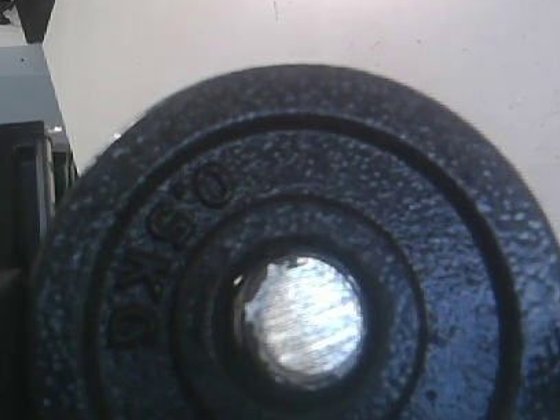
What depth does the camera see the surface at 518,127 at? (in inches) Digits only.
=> 10.0
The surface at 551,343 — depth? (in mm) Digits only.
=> 93
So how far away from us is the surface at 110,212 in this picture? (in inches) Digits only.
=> 3.6
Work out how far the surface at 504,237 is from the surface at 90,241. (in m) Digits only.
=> 0.056
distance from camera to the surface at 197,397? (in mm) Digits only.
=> 80
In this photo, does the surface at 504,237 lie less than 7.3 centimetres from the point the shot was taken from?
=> no
